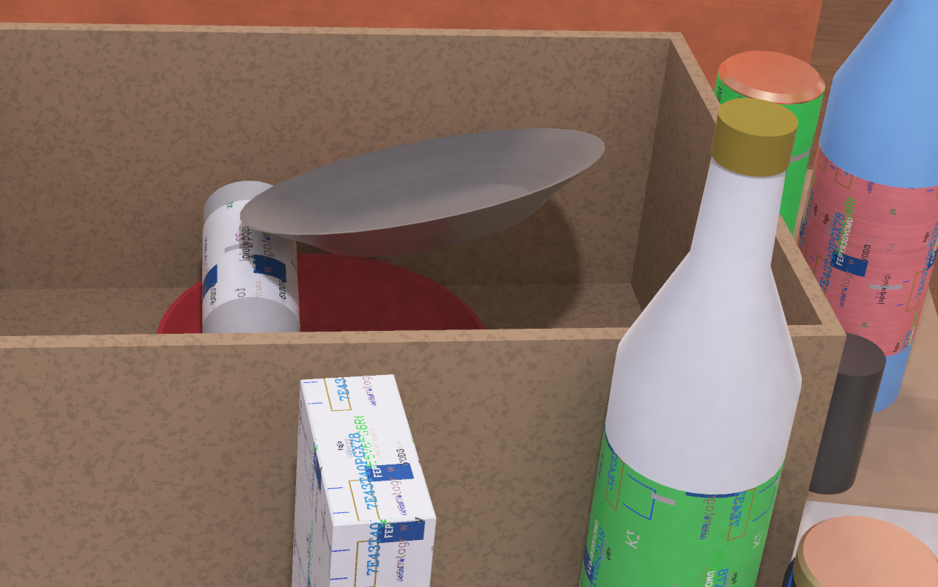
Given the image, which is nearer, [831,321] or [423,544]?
[423,544]

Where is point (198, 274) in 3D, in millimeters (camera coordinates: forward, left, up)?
(1065, 160, 11)

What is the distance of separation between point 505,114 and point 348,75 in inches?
3.73

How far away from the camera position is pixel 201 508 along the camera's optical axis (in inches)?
30.99

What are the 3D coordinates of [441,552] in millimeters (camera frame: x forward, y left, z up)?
(822, 13, -118)

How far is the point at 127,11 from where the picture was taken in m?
1.51

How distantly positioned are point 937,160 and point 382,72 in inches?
12.05

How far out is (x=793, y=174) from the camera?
1116mm

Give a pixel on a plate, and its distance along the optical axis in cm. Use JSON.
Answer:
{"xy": [424, 191], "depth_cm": 97.9}

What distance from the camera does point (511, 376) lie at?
0.77m

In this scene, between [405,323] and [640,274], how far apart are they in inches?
6.17

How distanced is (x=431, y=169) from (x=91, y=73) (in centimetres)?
19.2

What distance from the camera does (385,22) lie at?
1.51 metres

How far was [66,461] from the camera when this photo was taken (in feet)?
2.50

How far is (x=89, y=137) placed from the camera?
100.4 centimetres

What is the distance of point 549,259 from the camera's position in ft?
3.59

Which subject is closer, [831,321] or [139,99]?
[831,321]

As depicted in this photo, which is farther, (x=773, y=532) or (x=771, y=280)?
(x=773, y=532)
